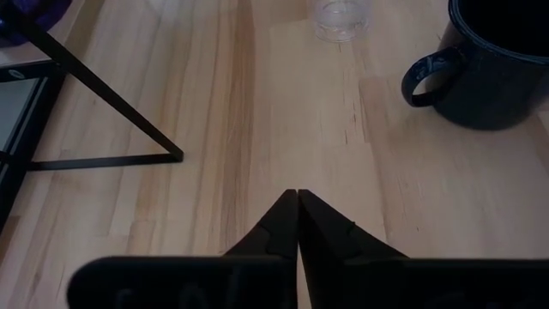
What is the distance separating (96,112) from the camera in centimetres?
33.8

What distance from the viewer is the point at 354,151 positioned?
250 mm

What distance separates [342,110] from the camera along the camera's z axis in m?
0.270

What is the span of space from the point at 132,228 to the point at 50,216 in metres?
0.103

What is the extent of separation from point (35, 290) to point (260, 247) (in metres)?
0.311

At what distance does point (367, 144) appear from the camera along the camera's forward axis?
9.87 inches

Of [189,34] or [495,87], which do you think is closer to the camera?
[495,87]

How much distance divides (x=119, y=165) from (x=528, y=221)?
36.8 cm

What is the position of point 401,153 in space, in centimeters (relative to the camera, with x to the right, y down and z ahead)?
(10.8, -0.3, 24.1)

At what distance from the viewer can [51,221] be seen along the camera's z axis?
285mm

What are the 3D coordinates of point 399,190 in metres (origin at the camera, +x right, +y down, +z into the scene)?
(0.101, 0.027, 0.229)

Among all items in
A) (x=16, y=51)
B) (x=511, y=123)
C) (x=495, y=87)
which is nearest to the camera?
(x=16, y=51)

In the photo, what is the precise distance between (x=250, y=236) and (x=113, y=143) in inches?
11.97

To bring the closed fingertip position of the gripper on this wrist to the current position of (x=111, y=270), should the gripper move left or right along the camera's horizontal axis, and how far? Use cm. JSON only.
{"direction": "left", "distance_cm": 3.0}

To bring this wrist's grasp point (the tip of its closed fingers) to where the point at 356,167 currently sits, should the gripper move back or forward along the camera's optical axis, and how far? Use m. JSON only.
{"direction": "forward", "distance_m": 0.135}

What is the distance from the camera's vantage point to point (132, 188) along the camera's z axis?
28.2cm

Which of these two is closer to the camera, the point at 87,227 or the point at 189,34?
the point at 87,227

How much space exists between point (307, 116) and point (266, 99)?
0.050 meters

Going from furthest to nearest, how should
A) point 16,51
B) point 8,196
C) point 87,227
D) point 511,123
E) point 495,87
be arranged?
point 8,196, point 87,227, point 511,123, point 495,87, point 16,51

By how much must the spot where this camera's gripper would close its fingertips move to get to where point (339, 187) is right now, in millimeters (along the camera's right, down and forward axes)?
(44, 7, 130)

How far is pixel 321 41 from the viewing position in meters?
0.313

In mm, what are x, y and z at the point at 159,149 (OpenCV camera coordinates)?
(-124, -8, 295)

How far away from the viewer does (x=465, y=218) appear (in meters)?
0.210

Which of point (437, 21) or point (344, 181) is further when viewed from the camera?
point (437, 21)

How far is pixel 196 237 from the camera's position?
24.6 centimetres

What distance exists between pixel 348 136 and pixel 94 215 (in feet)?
0.863

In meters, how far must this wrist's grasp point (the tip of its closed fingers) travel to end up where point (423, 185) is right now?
0.161
